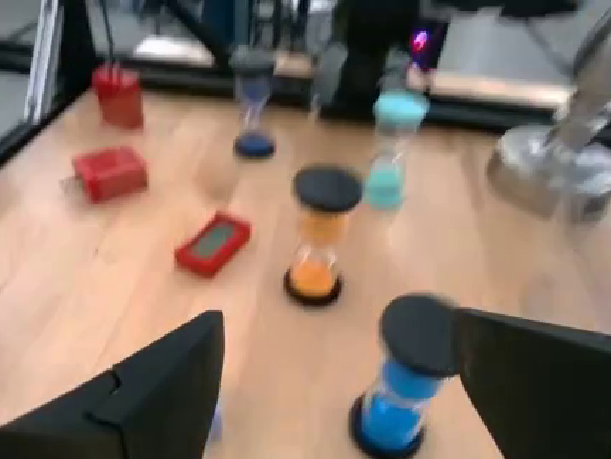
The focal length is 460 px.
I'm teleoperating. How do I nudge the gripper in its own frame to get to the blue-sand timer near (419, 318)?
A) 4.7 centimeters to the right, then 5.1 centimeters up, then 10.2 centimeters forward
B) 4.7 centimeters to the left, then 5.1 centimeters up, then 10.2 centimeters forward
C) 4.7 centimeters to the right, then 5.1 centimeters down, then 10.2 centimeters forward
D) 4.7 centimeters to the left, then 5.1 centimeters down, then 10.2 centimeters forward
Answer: C
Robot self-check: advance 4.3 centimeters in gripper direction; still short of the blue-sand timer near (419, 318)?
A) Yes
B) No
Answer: A
